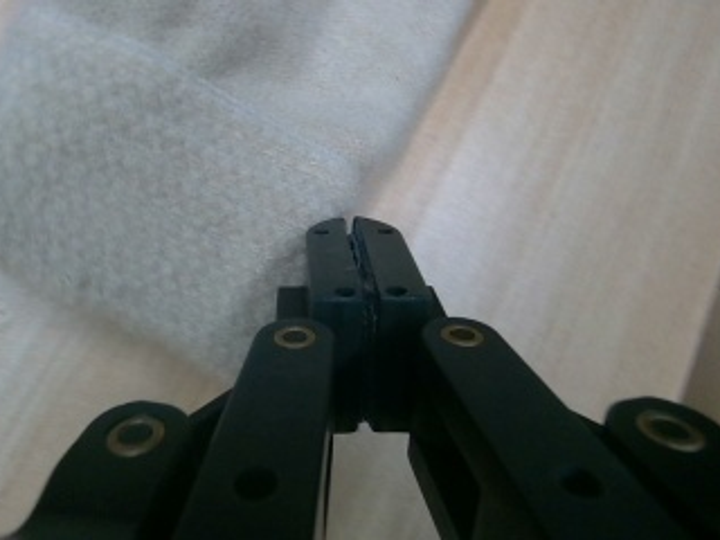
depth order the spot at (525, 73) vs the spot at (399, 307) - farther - The spot at (525, 73).
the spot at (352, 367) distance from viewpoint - 7.8 cm.
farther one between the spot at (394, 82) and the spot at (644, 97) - The spot at (644, 97).
